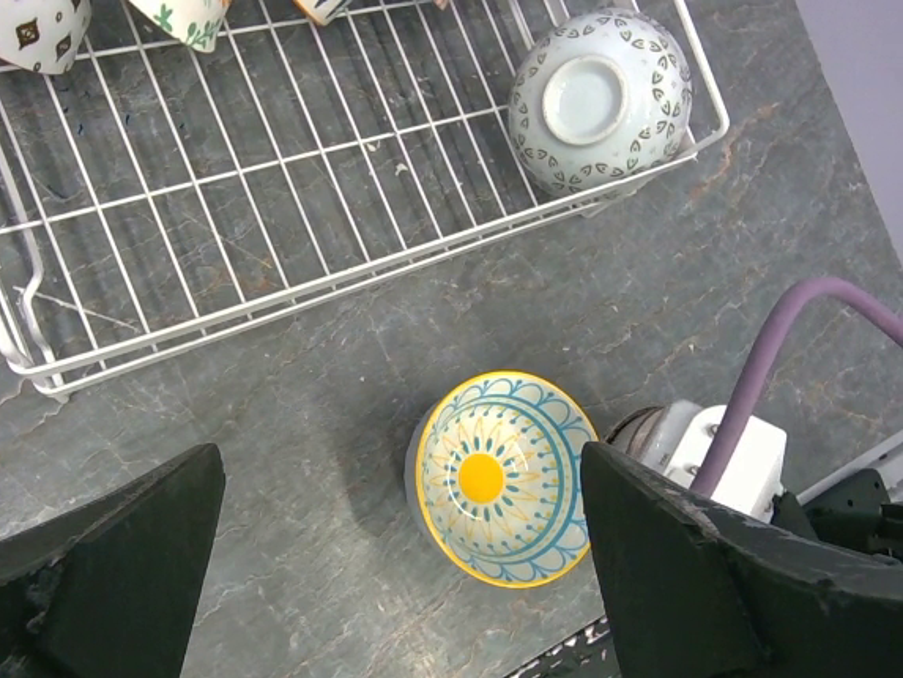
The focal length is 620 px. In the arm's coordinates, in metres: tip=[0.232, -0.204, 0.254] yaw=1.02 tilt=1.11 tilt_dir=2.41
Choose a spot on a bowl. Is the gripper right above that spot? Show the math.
Bowl: at (495, 453)
Where the gripper would land: (269, 486)
Gap right in the picture ~ 0.139 m
Gap up in the picture ~ 0.021 m
Picture right, in the arm's axes = (cos(yaw), sin(yaw)) = (cos(1.02), sin(1.02)) = (0.523, 0.852)
Picture up, in the arm's axes = (-sin(yaw), cos(yaw)) = (-0.852, 0.523)
Move = gap right * picture right + gap up * picture up = 0.139 * (0.523, 0.852) + 0.021 * (-0.852, 0.523) = (0.055, 0.129) m
New position = tip + move = (0.232, -0.204) + (0.055, 0.129) = (0.287, -0.075) m
Length of the move = sqrt(0.055**2 + 0.129**2) = 0.140 m
Lined up (within 0.02 m)? 0.140 >= 0.02, so no
